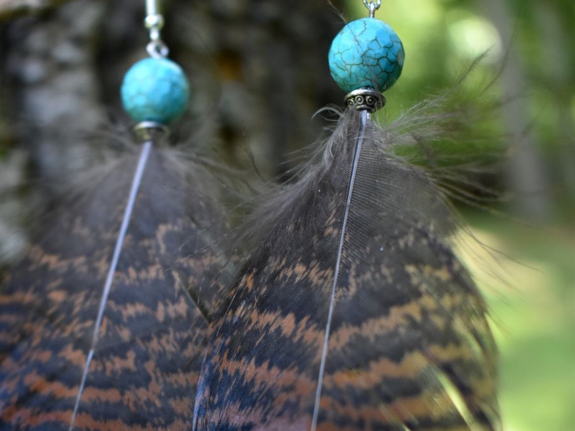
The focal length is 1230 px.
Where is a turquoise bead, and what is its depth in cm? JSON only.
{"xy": [365, 55], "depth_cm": 17.4}
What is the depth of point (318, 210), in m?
0.173
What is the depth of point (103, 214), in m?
0.201
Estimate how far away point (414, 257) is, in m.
0.168
